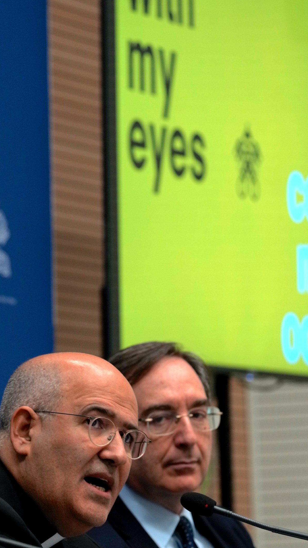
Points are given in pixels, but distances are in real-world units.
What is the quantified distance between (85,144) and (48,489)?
783 cm

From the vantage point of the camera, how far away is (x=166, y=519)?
5282 mm

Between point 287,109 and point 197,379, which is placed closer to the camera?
point 197,379

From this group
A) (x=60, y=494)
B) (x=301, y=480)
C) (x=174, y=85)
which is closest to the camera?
(x=60, y=494)

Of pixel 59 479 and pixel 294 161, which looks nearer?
pixel 59 479

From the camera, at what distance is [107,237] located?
7118mm

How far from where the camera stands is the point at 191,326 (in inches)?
298

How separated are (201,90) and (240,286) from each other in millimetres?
791

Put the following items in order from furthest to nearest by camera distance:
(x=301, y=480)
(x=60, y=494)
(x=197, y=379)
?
1. (x=301, y=480)
2. (x=197, y=379)
3. (x=60, y=494)

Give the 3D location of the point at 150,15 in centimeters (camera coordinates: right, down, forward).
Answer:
(-1, -97, 774)

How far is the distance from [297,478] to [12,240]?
6439 mm

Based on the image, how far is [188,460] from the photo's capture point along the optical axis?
5.39m

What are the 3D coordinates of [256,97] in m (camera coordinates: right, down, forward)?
(0.42, -0.73, 8.47)

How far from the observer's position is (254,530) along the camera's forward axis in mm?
12265

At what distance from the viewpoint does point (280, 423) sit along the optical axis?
13.0 meters

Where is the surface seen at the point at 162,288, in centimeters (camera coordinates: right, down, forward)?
(3, 5, 738)

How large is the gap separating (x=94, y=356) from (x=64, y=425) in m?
0.32

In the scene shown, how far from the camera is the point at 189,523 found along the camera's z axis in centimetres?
541

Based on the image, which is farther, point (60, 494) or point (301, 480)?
point (301, 480)

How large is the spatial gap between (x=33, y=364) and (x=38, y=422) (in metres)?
0.16

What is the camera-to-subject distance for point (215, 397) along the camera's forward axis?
26.8ft

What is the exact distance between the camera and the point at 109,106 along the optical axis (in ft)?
23.9

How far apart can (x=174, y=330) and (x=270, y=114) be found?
151 cm
